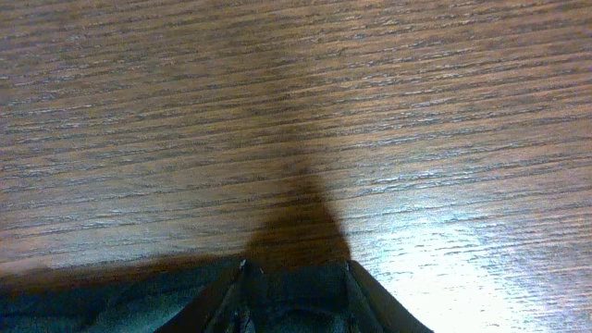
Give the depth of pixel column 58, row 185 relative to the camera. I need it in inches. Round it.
Looks like 4 inches.
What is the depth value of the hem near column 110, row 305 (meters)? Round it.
0.10 meters from the camera.
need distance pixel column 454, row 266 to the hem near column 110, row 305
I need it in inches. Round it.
My estimate is 4 inches.
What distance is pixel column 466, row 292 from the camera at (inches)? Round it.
I'd estimate 4 inches.
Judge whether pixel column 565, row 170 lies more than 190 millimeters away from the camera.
no
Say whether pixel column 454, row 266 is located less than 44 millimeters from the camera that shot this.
no
